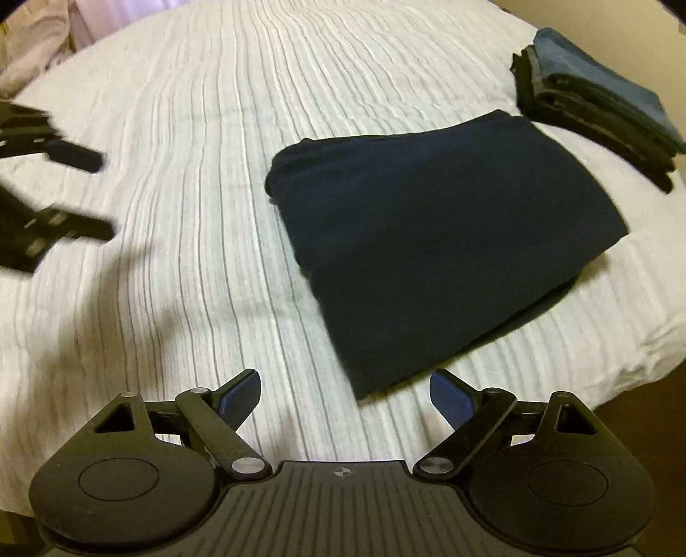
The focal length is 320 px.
Q1. the depth at the point at [531, 97]? Round it. Reply in plain English.
A1. The point at [531, 97] has a depth from the camera of 34 centimeters.

Q2. How much extra depth does the point at [308, 311] have over the point at [406, 543]? Round it. Reply in plain English.
A2. Taking the point at [406, 543] as the reference, the point at [308, 311] is farther away by 21 centimeters.

Q3. Give the depth of the point at [67, 200] relative to the camera. Round it. Reply in plain English.
A3. From the viewpoint of this photo, the point at [67, 200] is 32 centimeters away.

Q4. distance camera the point at [242, 159]
Round it. Reply in plain English.
A4. From the lens, the point at [242, 159] is about 32 centimeters away.

Q5. How far is the point at [420, 114] from me, looking through this camera? Round it. Reply in plain English.
A5. Seen from the camera, the point at [420, 114] lies at a depth of 35 centimeters.

Q6. Compute the depth of the point at [229, 149] in camera coordinates. Round it. Reply in plain English.
A6. The camera is separated from the point at [229, 149] by 33 centimeters.

Q7. what is distance between the point at [242, 159] and the point at [229, 149]
Round it. Reply in plain English.
A7. The estimated distance from the point at [229, 149] to the point at [242, 159] is 3 centimeters.

